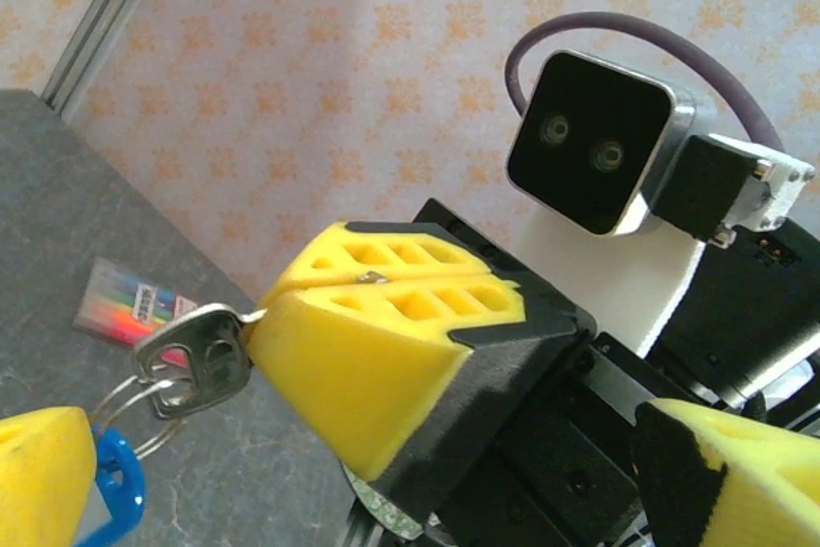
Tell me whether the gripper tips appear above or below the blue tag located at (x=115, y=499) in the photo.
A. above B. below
A
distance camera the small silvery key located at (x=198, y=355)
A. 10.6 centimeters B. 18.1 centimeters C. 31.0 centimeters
A
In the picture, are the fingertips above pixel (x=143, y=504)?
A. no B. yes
B
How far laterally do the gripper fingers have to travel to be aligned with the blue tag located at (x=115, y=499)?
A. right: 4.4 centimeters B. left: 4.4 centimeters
B
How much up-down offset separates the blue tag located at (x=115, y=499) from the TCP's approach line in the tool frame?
down: 1.7 centimeters
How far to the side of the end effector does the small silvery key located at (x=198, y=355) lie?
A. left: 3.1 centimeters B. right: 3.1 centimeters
A
